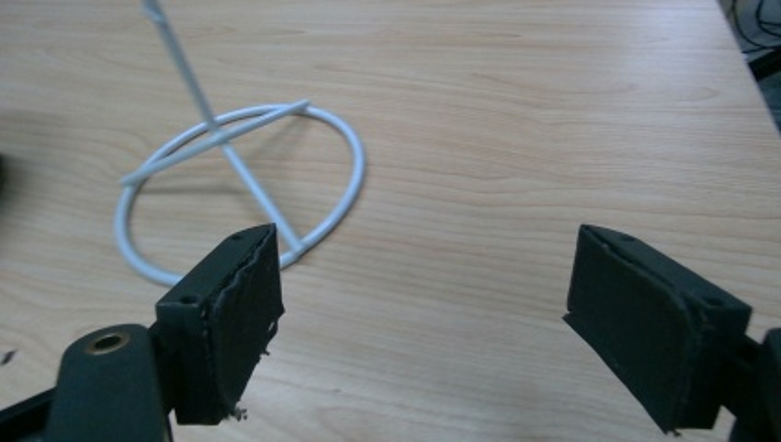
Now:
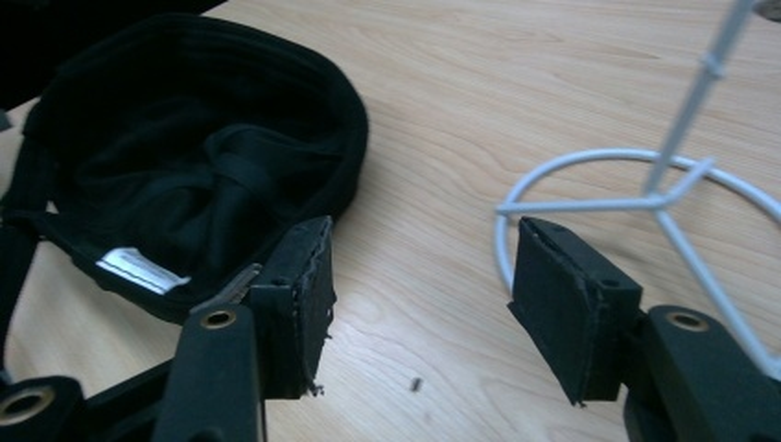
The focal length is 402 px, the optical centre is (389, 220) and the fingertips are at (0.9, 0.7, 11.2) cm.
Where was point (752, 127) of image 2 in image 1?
[351, 72]
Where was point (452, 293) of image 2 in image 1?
[69, 266]
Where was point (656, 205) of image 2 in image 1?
[217, 141]
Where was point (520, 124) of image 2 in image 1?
[175, 106]
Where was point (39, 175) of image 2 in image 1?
out of view
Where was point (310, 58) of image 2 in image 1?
out of view
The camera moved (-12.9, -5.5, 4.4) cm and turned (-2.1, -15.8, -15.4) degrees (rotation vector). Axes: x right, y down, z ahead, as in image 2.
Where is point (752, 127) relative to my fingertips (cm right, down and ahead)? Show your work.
Same point in image 1: (351, 72)
Lens distortion: small
With the camera's turn undone = (351, 72) rotated by (2.1, 15.8, 15.4) degrees = (507, 61)
Parallax in x = 507 - 752 = -245 px
Pixels from centre = 507 - 389 = 118 px
Depth = (focal length * move right - pixels from centre * move ahead) / parallax = (402 * (-12.9) - 118 * 4.4) / (-245) = (-5185.8 - 519.2) / (-245) = -5705 / (-245) = 23.3 cm
Right of the camera ~ 21.2 cm
Down from the camera ~ -5.4 cm
From the fingertips = (right, down, depth) - fingertips = (21.2, -5.4, 23.3) - (0.9, 0.7, 11.2) = (20.3, -6.1, 12.1) cm
Between the fingers? no
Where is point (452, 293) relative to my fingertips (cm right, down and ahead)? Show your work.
Same point in image 1: (69, 266)
Lens distortion: small
With the camera's turn undone = (69, 266) rotated by (2.1, 15.8, 15.4) degrees = (221, 185)
Parallax in x = 221 - 452 = -231 px
Pixels from centre = 221 - 389 = -168 px
Depth = (focal length * move right - pixels from centre * move ahead) / parallax = (402 * (-12.9) - (-168) * 4.4) / (-231) = (-5185.8 - (-739.2)) / (-231) = -4446.6 / (-231) = 19.2 cm
Right of the camera = (x - centre x) * depth / focal length = (452 - 389) * 19.2 / 402 = 3.0 cm
Down from the camera = (y - centre y) * depth / focal length = (293 - 220) * 19.2 / 402 = 3.5 cm
From the fingertips = (right, down, depth) - fingertips = (3.0, 3.5, 19.2) - (0.9, 0.7, 11.2) = (2.1, 2.8, 8.0) cm
Between the fingers? no
